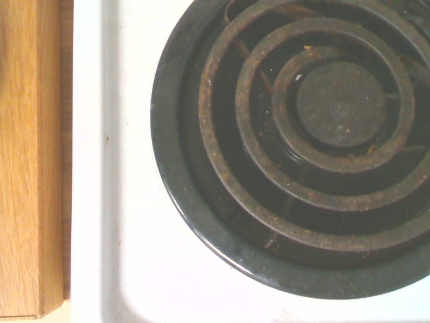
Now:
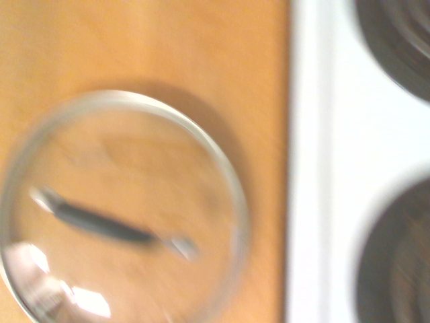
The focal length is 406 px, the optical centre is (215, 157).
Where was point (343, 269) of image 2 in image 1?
[87, 68]
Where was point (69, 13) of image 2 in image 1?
out of view
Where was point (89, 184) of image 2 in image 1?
out of view
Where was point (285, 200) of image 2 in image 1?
out of view
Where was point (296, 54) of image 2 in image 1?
out of view
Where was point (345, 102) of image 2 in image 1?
out of view
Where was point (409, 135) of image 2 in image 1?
out of view
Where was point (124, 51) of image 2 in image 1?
out of view
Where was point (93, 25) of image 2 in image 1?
out of view
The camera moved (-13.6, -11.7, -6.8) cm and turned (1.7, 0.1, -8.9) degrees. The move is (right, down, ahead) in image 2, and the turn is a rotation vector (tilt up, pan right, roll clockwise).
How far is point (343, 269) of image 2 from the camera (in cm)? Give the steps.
Same point in image 1: (87, 68)
Lens distortion: small
With the camera's turn undone = (87, 68) rotated by (-1.7, -0.1, 8.9) degrees = (101, 62)
Parallax in x = 101 - 343 = -242 px
Pixels from centre = 101 - 215 = -114 px
Depth = (focal length × move right - pixels from centre × move ahead) / parallax = (406 × (-13.6) - (-114) × (-6.8)) / (-242) = (-5521.6 - 775.2) / (-242) = -6296.8 / (-242) = 26.0 cm
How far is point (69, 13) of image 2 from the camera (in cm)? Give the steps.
Same point in image 1: out of view, so can't triangulate
Depth by eye ≈ 28.5 cm
